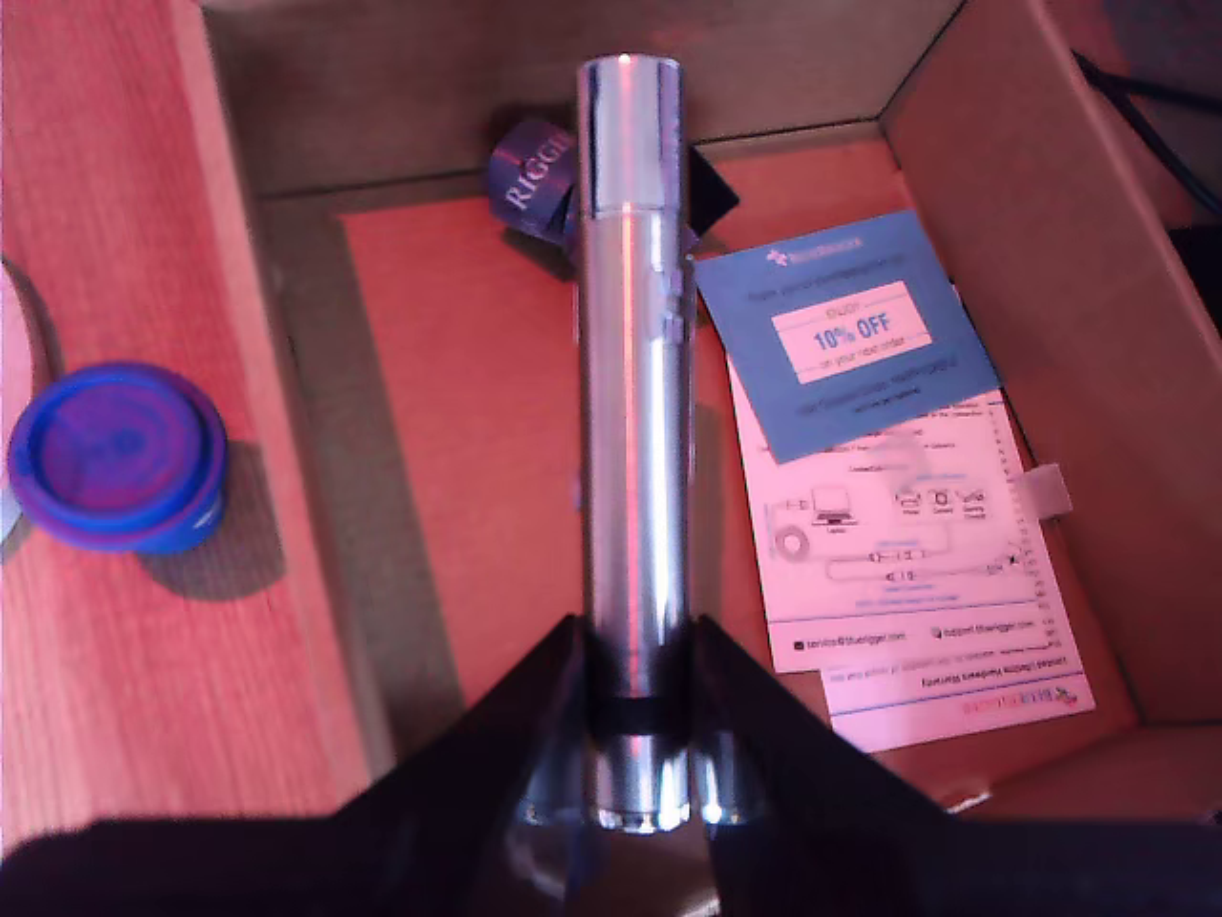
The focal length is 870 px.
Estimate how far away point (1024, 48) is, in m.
0.236
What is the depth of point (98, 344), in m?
0.211
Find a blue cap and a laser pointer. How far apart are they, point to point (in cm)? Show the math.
Blue cap: pixel (115, 459), depth ≈ 16.5 cm
Laser pointer: pixel (634, 384), depth ≈ 12.6 cm
Gap across the image ≈ 9.8 cm
Depth gap = 16.5 - 12.6 = 3.9 cm
Straight-line distance = sqrt(gap across the image^2 + depth gap^2) = sqrt(9.8^2 + 3.9^2) = 10.5 cm
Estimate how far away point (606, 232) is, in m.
0.127
